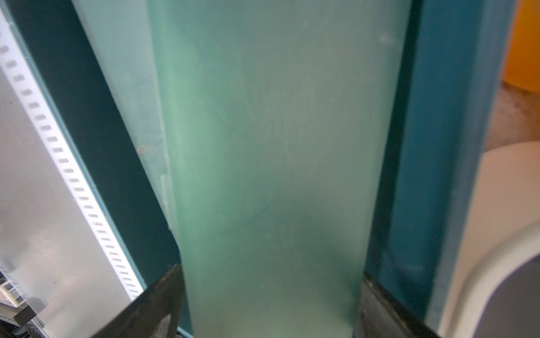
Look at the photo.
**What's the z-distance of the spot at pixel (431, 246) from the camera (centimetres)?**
~7.0 cm

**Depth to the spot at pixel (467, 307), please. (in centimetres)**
~11.3 cm

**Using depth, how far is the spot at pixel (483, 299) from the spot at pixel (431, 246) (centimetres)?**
~8.5 cm

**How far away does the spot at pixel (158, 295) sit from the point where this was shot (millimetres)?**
~73 mm

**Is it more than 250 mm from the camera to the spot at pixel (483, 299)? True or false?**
false

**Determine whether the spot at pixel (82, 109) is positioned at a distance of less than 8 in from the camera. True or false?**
true

